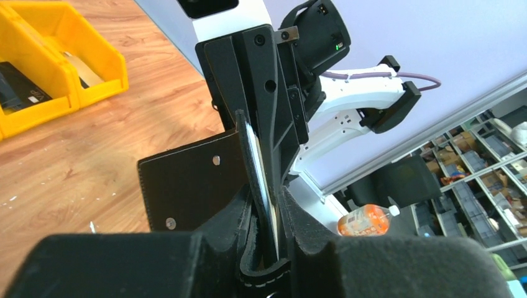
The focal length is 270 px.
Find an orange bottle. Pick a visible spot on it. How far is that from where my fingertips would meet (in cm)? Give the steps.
Where the fingertips would meet: pixel (267, 185), depth ≈ 14.9 cm
Orange bottle: pixel (366, 221), depth ≈ 85.7 cm
Ahead = object depth - fingertip depth = 85.7 - 14.9 = 70.8 cm
Right of the fingertips ≈ 31.7 cm
Down from the fingertips ≈ 20.7 cm
Total distance = sqrt(ahead^2 + right^2 + down^2) = sqrt(70.8^2 + 31.7^2 + 20.7^2) = 80.3 cm
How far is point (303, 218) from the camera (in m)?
0.09
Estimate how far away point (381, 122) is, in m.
0.50
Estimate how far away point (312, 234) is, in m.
0.07
